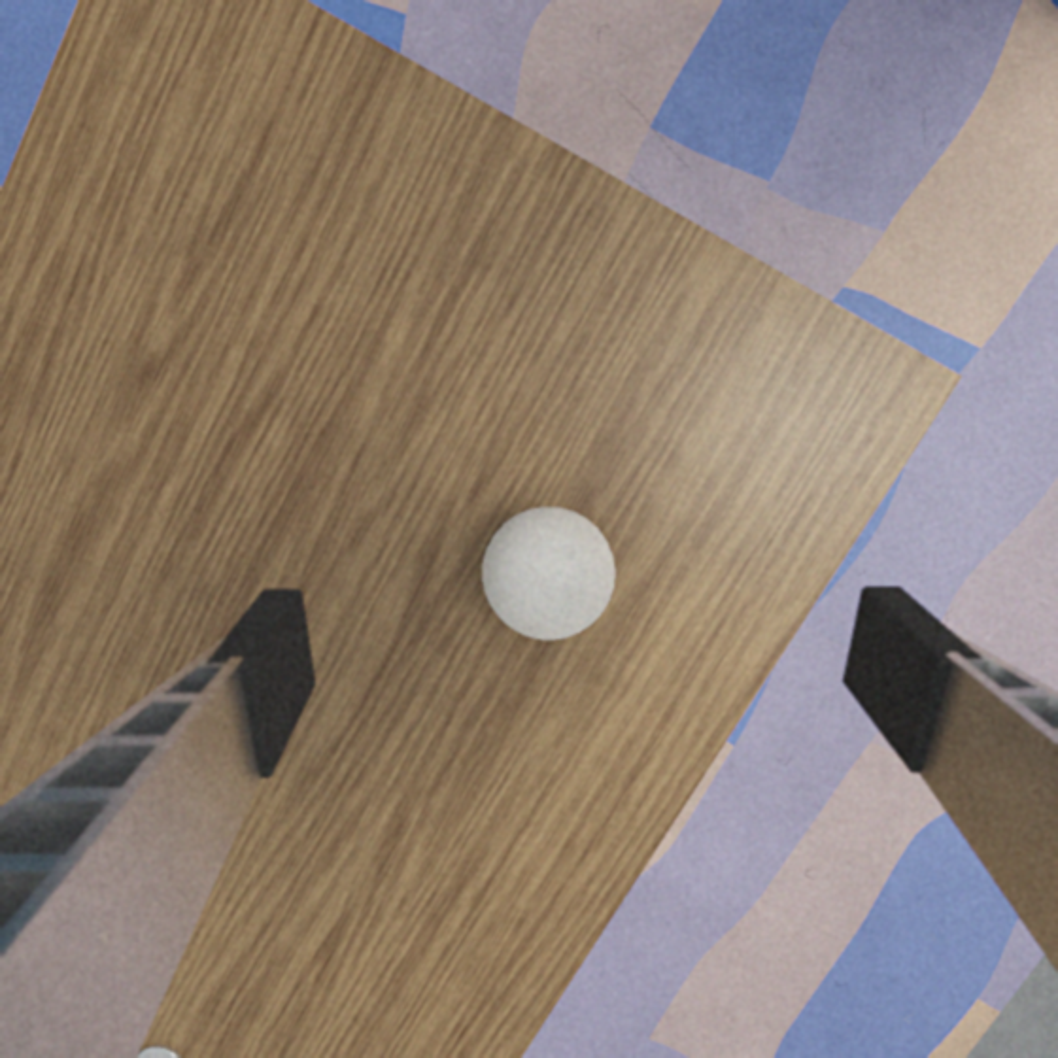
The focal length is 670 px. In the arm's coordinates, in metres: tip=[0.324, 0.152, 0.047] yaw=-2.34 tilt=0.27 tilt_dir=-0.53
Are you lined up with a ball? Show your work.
Ball: at (548, 573)
Where the gripper would land: (574, 556)
Error right in the image ≈ -0.007 m
Error up in the image ≈ -0.004 m
Image right, in the arm's axes = (cos(yaw), sin(yaw)) = (cos(-2.34), sin(-2.34)) = (-0.696, -0.718)
Image up, in the arm's axes = (-sin(yaw), cos(yaw)) = (0.718, -0.696)
Move = error right * image right + error up * image up = -0.007 * (-0.696, -0.718) + (-0.004) * (0.718, -0.696) = (0.002, 0.008) m
Target = tip + move = (0.324, 0.152) + (0.002, 0.008) = (0.326, 0.160) m
Distance to move = sqrt(0.002^2 + 0.008^2) = 0.008 m
Lined up (within 0.02 m)? 0.008 < 0.02, so yes
